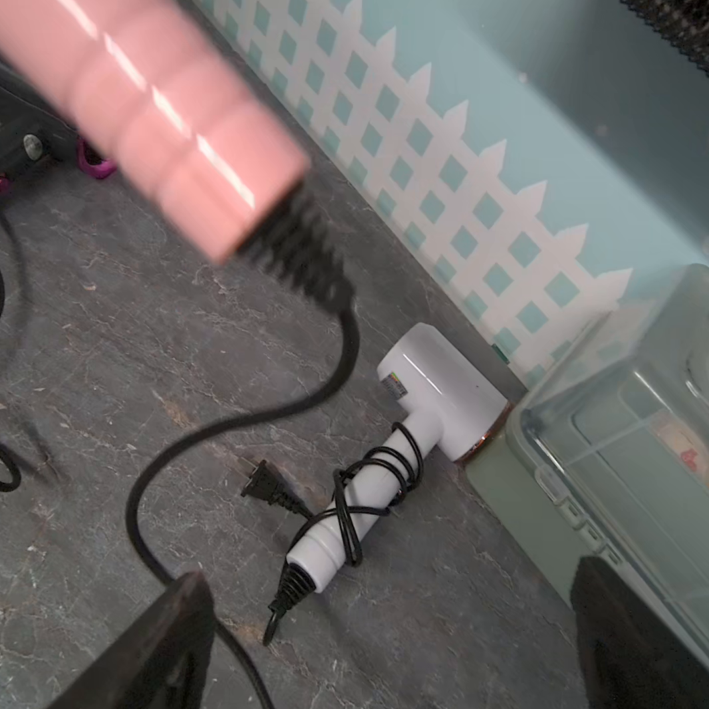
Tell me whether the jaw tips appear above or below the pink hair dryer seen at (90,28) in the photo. below
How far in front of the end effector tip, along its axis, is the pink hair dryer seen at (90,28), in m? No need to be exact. about 0.04 meters
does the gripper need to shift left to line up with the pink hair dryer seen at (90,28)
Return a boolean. true
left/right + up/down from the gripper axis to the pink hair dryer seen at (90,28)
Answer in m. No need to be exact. 0.06 meters to the left, then 0.10 meters up
